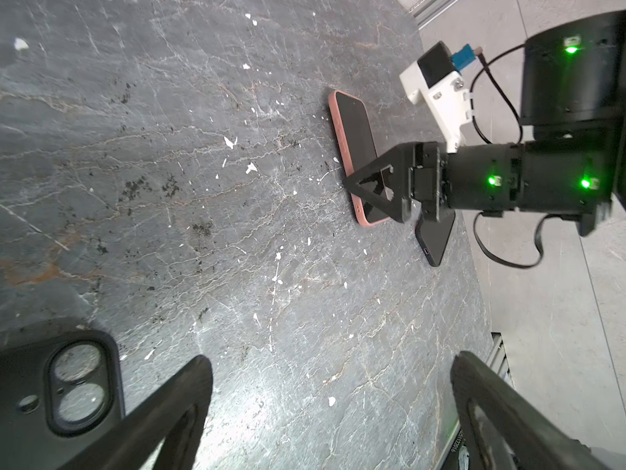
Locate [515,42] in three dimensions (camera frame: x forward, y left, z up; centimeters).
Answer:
(49.2, -41.5, 36.9)

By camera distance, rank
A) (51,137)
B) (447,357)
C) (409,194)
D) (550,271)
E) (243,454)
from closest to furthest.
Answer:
(51,137) < (243,454) < (409,194) < (447,357) < (550,271)

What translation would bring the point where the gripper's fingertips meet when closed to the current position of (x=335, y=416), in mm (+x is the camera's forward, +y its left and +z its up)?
(140, -13, -102)

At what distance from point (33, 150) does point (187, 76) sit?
10.2cm

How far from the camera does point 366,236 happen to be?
309 mm

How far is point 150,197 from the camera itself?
0.566 ft

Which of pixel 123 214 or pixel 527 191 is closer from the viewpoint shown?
pixel 123 214

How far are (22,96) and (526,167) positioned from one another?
0.313m

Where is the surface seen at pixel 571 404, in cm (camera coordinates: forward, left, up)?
(50.7, -52.8, -32.2)

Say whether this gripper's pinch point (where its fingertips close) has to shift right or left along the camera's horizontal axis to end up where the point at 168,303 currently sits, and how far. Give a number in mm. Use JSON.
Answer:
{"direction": "left", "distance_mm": 95}

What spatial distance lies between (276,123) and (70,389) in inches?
8.51

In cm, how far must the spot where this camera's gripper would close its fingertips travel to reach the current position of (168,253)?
13.0

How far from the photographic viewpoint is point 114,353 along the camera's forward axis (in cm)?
14.3

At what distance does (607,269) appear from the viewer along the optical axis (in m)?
0.441

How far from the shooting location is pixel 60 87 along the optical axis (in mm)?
153

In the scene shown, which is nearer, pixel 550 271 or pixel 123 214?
pixel 123 214

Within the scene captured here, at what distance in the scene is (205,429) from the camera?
172 mm

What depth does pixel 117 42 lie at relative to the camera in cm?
17.4

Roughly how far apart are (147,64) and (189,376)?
0.632 feet

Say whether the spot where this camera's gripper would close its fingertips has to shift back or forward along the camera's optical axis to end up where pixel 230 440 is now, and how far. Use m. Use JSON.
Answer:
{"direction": "forward", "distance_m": 0.083}

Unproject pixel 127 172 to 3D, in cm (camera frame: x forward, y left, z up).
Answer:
(16.7, 11.1, 3.6)

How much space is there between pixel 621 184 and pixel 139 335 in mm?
308

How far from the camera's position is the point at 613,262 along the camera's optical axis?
0.434m

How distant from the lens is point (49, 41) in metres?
0.153

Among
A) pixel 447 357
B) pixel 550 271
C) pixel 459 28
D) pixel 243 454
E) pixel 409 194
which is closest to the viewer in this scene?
pixel 243 454

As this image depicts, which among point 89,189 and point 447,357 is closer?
point 89,189

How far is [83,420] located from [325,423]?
165mm
